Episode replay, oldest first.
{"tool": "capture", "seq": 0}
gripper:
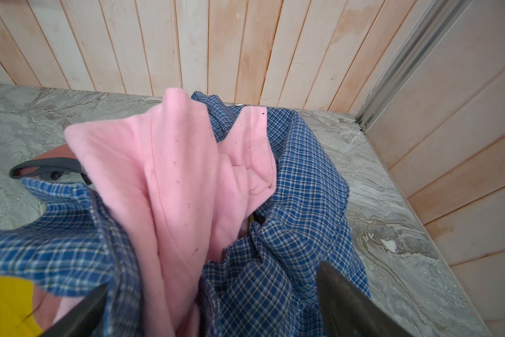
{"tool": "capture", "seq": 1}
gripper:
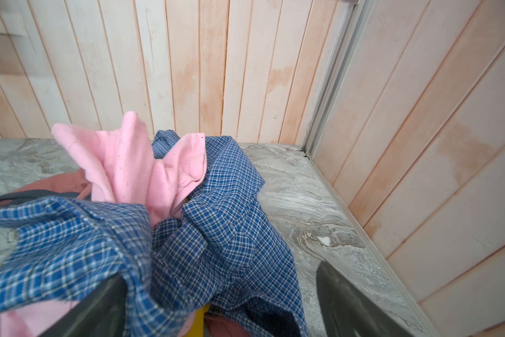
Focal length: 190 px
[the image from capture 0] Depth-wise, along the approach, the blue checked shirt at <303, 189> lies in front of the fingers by 3.3 in.
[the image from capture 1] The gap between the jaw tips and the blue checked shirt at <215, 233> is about 3.7 in.
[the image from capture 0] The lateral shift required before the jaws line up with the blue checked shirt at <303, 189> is 2.9 in right.
